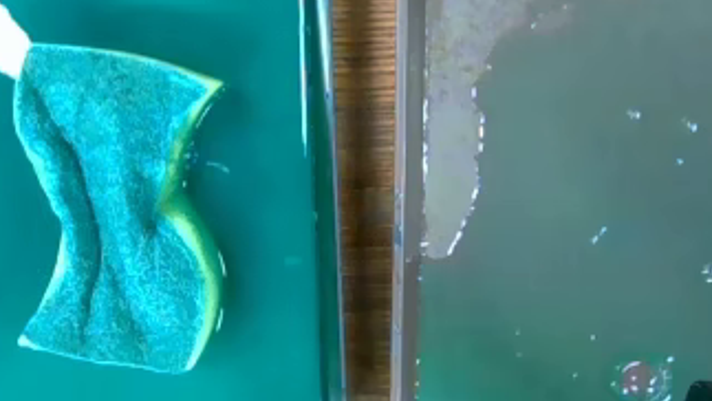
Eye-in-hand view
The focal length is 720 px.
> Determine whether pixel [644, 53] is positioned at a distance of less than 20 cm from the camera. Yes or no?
No.
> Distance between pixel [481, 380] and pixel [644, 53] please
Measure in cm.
From pixel [481, 380] to pixel [644, 53] it is 14 cm.
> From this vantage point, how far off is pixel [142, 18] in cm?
From the viewpoint of this photo, pixel [142, 18] is 27 cm away.
